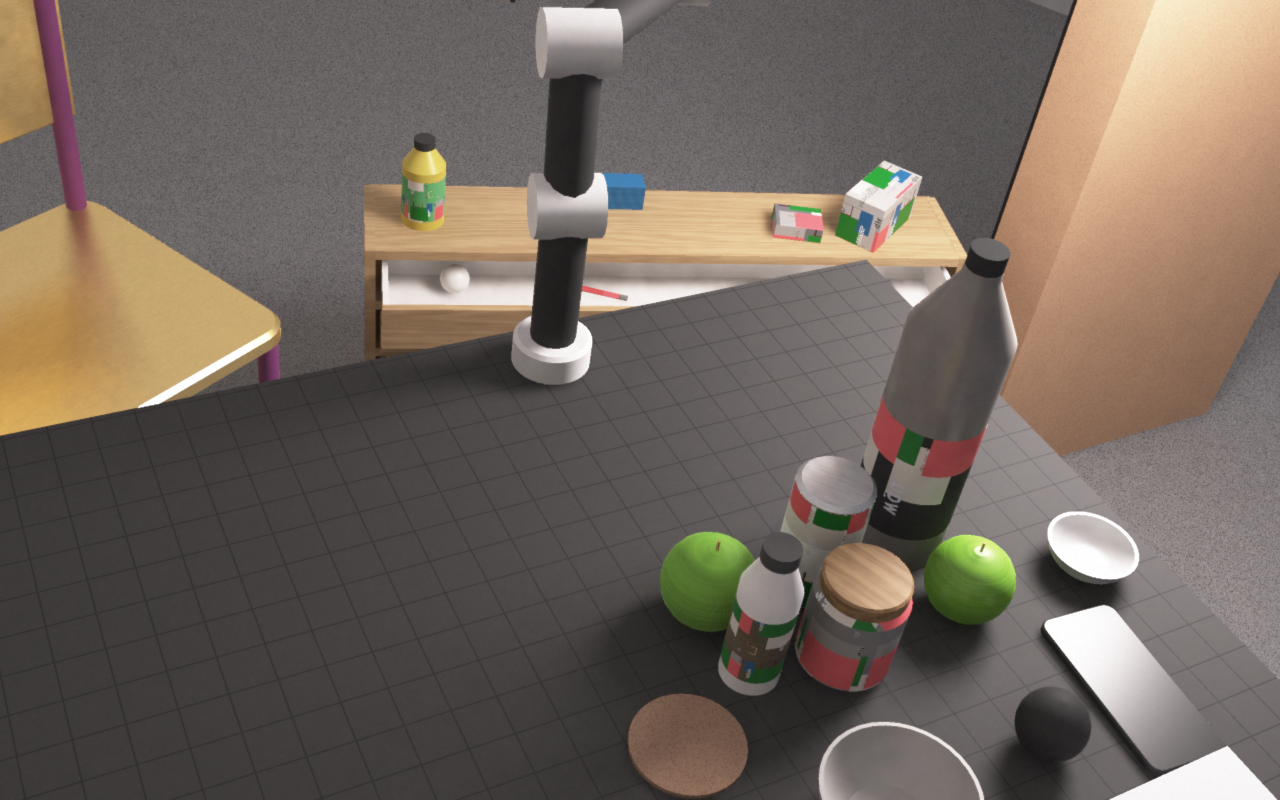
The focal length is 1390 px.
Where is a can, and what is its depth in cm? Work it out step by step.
Location: (827, 510)
Opposite edges: (784, 520), (852, 542)
Apparent size = √((852 − 784)² + (542 − 520)²) = 71 px
Real size ≈ 5.7 cm
Distance from the camera = focal length × real size / apparent size = 1390 × 5.7 / 71 = 111.6 cm
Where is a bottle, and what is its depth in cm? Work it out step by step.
Location: (763, 617)
Opposite edges: (733, 605), (795, 621)
Apparent size = √((795 − 733)² + (621 − 605)²) = 64 px
Real size ≈ 4.8 cm
Distance from the camera = focal length × real size / apparent size = 1390 × 4.8 / 64 = 104.2 cm
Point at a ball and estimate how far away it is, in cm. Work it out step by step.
Location: (1052, 724)
Opposite edges: (1014, 724), (1090, 724)
Apparent size = 1090 − 1014 = 76 px
Real size ≈ 5.5 cm
Distance from the camera = focal length × real size / apparent size = 1390 × 5.5 / 76 = 100.6 cm
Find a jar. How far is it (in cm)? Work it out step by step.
Location: (854, 617)
Opposite edges: (828, 685), (880, 547)
Apparent size = √((880 − 828)² + (685 − 547)²) = 147 px
Real size ≈ 11.6 cm
Distance from the camera = focal length × real size / apparent size = 1390 × 11.6 / 147 = 109.7 cm
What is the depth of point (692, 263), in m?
2.057
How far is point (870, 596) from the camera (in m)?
1.048
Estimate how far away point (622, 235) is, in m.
2.063
